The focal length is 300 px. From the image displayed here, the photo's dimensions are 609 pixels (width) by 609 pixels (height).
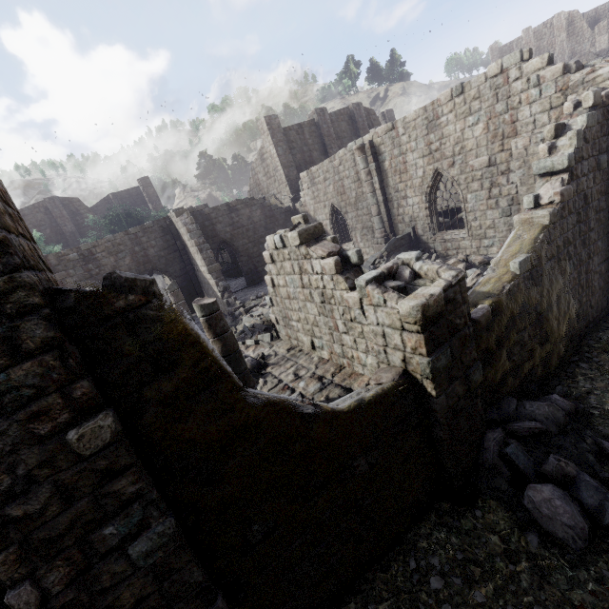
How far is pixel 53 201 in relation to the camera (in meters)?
34.4

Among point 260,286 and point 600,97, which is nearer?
point 600,97

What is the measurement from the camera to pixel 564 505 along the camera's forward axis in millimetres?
5188

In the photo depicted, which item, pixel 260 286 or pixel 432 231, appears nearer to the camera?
pixel 432 231

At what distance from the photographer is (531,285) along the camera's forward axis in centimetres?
762

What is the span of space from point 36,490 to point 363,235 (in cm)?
1939

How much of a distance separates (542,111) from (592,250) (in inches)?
197

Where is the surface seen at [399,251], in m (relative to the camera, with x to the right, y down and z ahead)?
(4.97, -2.77, 15.98)

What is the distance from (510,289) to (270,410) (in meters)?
6.28

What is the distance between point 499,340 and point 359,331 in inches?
127

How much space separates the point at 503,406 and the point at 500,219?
29.1ft

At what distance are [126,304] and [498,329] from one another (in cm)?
724

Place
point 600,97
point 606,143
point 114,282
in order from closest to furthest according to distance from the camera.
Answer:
point 114,282
point 600,97
point 606,143

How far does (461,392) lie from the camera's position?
5.82m

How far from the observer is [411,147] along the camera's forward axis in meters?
14.7

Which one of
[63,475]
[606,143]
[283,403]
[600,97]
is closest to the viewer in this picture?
[63,475]

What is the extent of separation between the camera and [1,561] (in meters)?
2.68

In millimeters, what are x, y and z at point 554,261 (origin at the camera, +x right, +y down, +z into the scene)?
(6639, -1151, 8094)

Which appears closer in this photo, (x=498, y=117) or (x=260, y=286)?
(x=498, y=117)

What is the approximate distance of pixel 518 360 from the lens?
24.8 feet

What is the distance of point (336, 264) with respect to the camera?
6.85 m

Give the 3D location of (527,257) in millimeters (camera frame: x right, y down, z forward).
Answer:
(5433, -1147, 7414)

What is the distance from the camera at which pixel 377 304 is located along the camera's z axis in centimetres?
568
